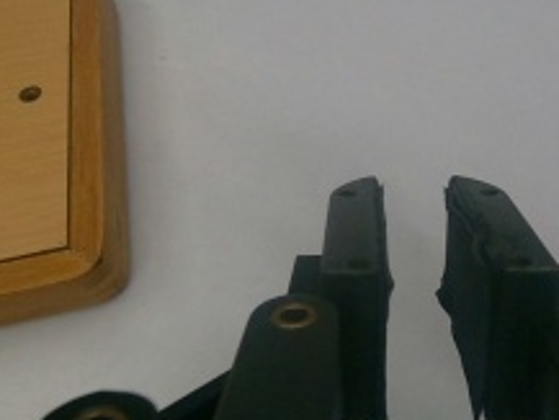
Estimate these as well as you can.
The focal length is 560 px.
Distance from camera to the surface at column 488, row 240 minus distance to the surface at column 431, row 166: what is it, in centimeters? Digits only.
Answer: -9.8
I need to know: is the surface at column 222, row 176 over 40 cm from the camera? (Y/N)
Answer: N
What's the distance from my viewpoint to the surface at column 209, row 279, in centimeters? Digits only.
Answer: 16.5
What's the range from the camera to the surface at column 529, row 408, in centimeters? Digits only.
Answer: 7.2
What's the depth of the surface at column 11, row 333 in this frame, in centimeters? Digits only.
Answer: 16.4
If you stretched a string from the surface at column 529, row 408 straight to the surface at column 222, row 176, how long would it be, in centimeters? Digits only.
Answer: 12.5
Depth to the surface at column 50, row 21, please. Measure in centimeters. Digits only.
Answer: 18.7
